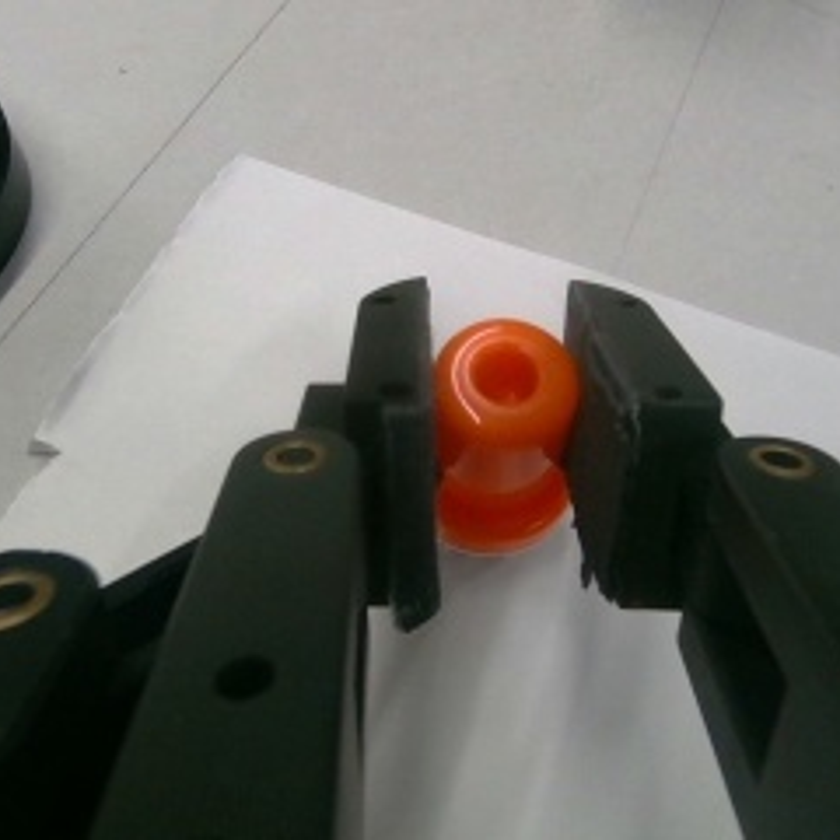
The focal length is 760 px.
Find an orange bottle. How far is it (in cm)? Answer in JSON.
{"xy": [502, 365], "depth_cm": 10.2}
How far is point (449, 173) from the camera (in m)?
0.155
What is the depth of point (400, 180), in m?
0.153
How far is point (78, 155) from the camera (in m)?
0.147
